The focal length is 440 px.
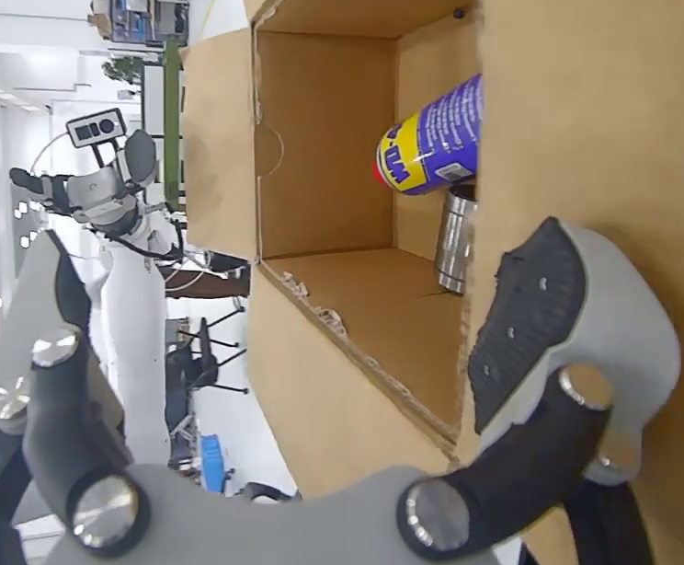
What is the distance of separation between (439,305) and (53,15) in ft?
22.143

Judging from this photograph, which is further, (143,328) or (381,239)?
(143,328)

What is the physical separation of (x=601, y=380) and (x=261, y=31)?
399 mm

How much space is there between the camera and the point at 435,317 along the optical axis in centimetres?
30.3

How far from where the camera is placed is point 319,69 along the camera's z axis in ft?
1.334

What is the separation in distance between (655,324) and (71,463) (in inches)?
3.85

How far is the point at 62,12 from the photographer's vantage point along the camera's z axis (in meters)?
4.799

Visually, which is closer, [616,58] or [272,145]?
[616,58]

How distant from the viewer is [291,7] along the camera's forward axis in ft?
1.040

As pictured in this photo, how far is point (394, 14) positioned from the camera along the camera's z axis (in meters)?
0.345

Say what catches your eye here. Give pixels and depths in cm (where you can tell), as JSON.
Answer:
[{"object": "metal cylinder", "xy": [456, 239], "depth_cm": 33.4}, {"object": "open cardboard box", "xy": [683, 17]}]

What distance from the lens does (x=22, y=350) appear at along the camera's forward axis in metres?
0.083

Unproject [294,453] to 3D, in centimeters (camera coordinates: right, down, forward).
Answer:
(-3.7, 12.3, 33.2)

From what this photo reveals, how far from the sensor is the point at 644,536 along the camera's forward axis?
80mm

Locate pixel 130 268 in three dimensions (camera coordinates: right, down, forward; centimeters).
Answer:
(-29.4, -1.3, 57.8)

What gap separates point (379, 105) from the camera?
1.456 ft

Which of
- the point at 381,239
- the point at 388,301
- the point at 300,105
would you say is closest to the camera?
the point at 388,301

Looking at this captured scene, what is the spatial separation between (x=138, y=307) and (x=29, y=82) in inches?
285.99
